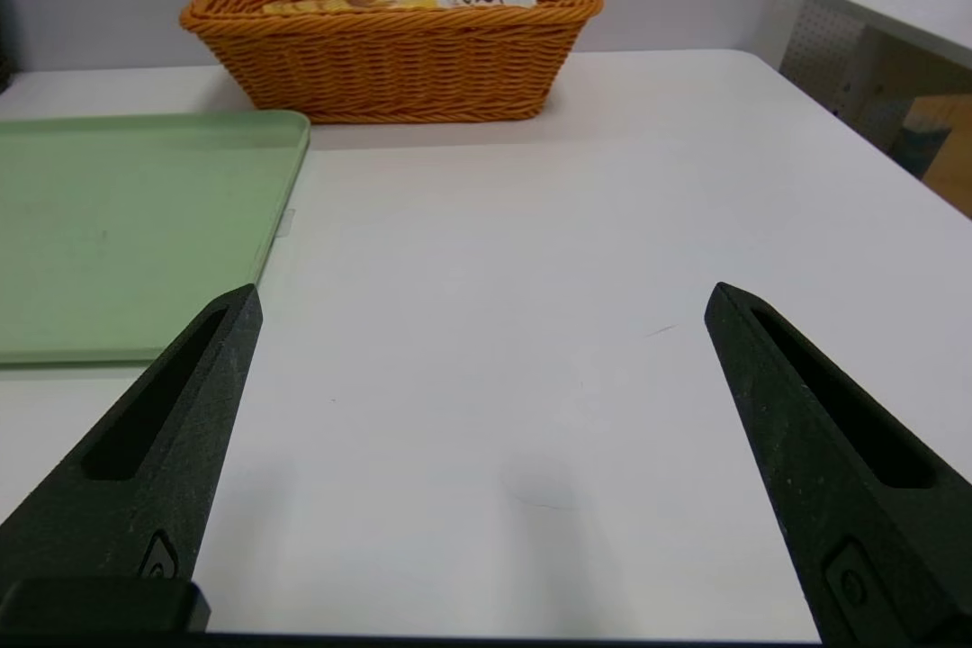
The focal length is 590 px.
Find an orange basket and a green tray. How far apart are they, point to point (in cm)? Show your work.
Orange basket: at (360, 66), depth ~ 41.0 cm
Green tray: at (52, 235), depth ~ 33.4 cm
Difference in the image plane ~ 21.3 cm
Depth difference = 41.0 - 33.4 = 7.6 cm
Total distance = sqrt(difference in the image plane**2 + depth difference**2) = sqrt(21.3**2 + 7.6**2) = 22.6 cm
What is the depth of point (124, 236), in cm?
33.2
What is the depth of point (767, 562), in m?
0.19
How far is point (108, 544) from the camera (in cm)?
6.3
